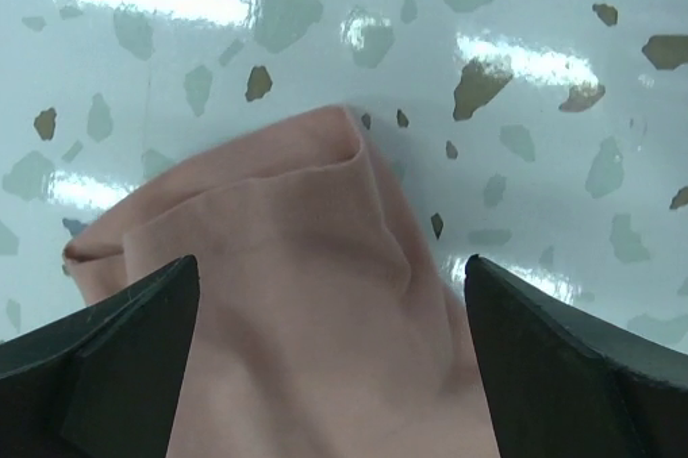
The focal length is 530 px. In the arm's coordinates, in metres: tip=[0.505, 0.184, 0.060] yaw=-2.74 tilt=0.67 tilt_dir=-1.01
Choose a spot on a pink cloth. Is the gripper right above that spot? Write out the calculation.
Pink cloth: pixel (331, 407)
Spot straight below the gripper: (342, 240)
Gap right in the picture ≈ -0.006 m
Gap up in the picture ≈ -0.075 m
Picture right, in the arm's axes = (cos(yaw), sin(yaw)) = (cos(-2.74), sin(-2.74)) = (-0.920, -0.391)
Picture up, in the arm's axes = (-sin(yaw), cos(yaw)) = (0.391, -0.920)
Move = gap right × picture right + gap up × picture up = -0.006 × (-0.920, -0.391) + (-0.075) × (0.391, -0.920) = (-0.024, 0.071) m
Goal = tip + move = (0.505, 0.184) + (-0.024, 0.071) = (0.481, 0.255) m
Distance to move = √((-0.024)² + 0.071²) = 0.075 m
Lined up (within 0.02 m)? 0.075 ≥ 0.02, so no
